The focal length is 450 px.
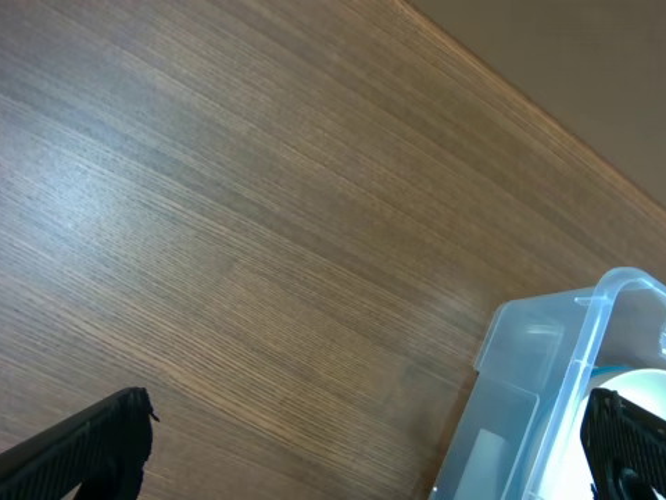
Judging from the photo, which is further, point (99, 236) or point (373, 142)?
point (373, 142)

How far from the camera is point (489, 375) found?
0.364 metres

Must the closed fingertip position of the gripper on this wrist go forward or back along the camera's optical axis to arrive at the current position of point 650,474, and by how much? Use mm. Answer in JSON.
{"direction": "back", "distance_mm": 25}

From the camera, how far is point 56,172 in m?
0.329

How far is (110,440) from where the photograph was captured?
84 mm

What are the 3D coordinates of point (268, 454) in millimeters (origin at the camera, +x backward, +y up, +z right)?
(-338, -152, -47)

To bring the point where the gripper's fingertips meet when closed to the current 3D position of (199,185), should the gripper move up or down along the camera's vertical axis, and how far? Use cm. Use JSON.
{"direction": "up", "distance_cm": 8.3}

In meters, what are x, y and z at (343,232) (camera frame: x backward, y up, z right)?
(-0.371, 0.014, 0.009)

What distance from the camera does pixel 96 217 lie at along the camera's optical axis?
1.089 ft

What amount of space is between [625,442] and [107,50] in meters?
0.393

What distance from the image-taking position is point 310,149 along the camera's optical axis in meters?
0.373

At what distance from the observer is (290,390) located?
0.347 meters

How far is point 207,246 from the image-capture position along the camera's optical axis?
346mm

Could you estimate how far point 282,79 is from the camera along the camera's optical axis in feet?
1.229

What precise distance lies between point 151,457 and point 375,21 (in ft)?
1.289

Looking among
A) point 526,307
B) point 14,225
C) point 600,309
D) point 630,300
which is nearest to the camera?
point 600,309

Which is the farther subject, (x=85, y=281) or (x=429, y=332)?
(x=429, y=332)

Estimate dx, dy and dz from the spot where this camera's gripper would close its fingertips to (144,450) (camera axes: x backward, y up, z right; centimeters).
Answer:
(-0.3, -0.8, -4.7)

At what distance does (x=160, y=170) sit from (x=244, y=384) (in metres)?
0.171

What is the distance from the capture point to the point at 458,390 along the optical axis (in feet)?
1.237

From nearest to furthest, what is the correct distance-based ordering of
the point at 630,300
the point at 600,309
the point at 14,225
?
the point at 600,309 → the point at 630,300 → the point at 14,225

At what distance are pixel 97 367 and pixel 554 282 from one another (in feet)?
1.262

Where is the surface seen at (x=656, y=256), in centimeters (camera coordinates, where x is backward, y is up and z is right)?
(-44.3, -0.6, 34.0)

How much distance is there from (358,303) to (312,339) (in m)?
0.047

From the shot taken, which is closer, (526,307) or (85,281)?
(85,281)

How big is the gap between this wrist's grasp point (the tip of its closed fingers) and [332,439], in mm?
279

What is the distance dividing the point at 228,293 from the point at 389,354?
137mm
